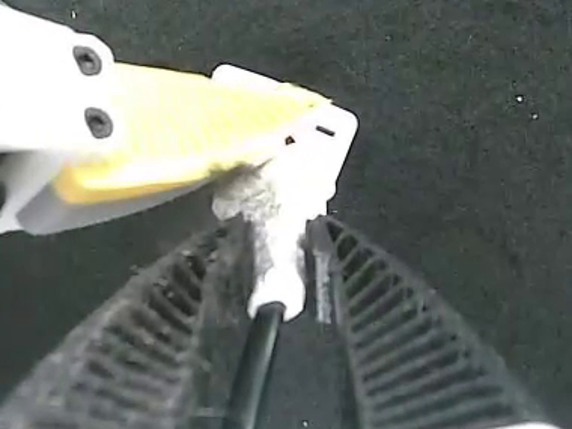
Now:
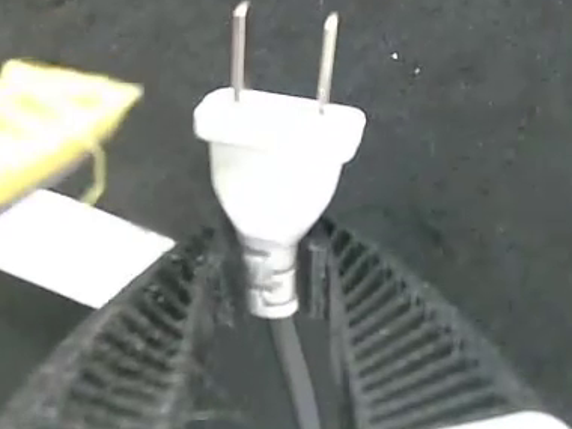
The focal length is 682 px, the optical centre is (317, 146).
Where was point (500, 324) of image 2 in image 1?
[546, 345]
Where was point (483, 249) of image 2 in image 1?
[549, 280]
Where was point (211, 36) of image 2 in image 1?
[371, 48]
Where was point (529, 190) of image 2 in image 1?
out of view
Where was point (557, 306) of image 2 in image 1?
out of view
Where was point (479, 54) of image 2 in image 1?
out of view
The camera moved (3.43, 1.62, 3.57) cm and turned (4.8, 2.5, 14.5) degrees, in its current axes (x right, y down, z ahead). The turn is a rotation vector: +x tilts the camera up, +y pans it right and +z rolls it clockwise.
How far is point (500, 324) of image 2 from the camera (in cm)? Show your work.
Match in image 1: (546, 345)
Lens distortion: small
Corrected for the turn = (546, 345) rotated by (-4.8, -2.5, -14.5) degrees = (569, 343)
Disparity in x = 569 - 500 = 69 px
Pixels from centre = 569 - 317 = 252 px
Depth = (focal length × move right - pixels from centre × move ahead) / disparity = (682 × 3.43 - 252 × 3.57) / 69 = (2339.26 - 899.64) / 69 = 1439.62 / 69 = 20.9 cm
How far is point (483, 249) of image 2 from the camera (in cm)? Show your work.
Match in image 1: (549, 280)
Lens distortion: small
Corrected for the turn = (549, 280) rotated by (-4.8, -2.5, -14.5) degrees = (553, 278)
Disparity in x = 553 - 483 = 70 px
Pixels from centre = 553 - 317 = 236 px
Depth = (focal length × move right - pixels from centre × move ahead) / disparity = (682 × 3.43 - 236 × 3.57) / 70 = (2339.26 - 842.52) / 70 = 1496.74 / 70 = 21.4 cm
